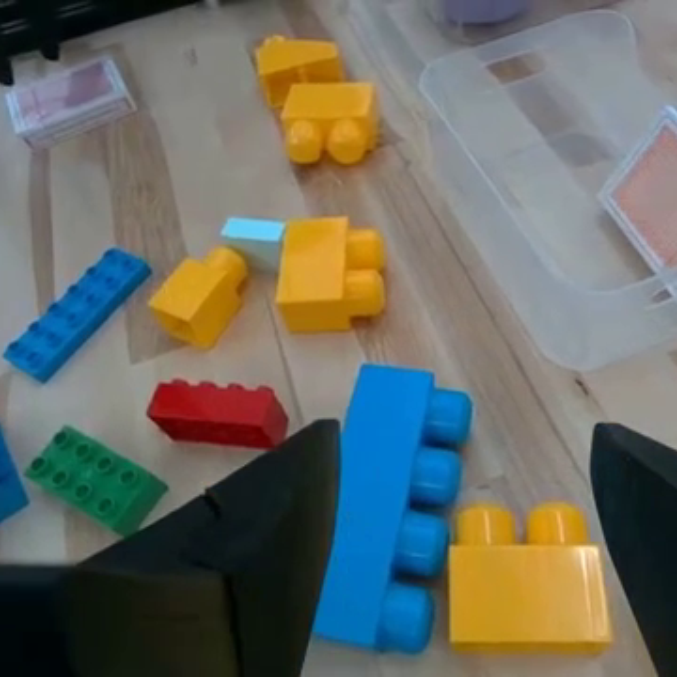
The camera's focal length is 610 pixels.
**Question:** Should a person facing the camera turn right to look at the yellow brick at <519, 583>?
**Answer:** no

**Question:** An arrow in the image starts at the large blue brick at <386, 499> and ends at the yellow brick at <519, 583>. Ignoring vertical movement, which way does it point, left or right?
**Answer:** right

